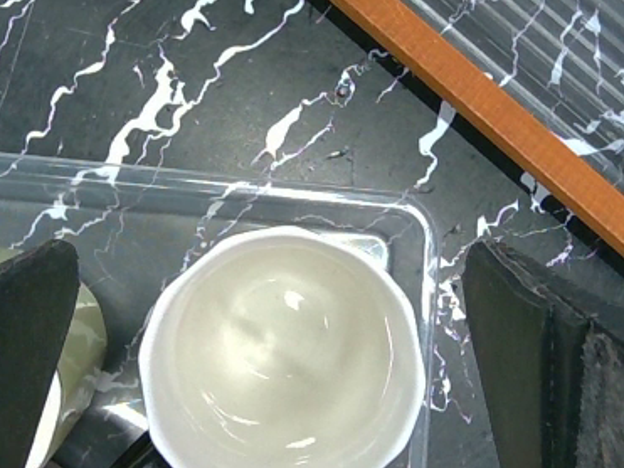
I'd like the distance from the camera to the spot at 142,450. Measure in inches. 8.7 inches.
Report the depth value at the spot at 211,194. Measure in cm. 30.4 centimetres.
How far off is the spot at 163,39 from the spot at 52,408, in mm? 182 millimetres.
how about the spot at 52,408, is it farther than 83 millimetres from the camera Yes.
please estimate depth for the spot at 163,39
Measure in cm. 30.7 centimetres.
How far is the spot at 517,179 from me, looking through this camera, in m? 0.319 metres.
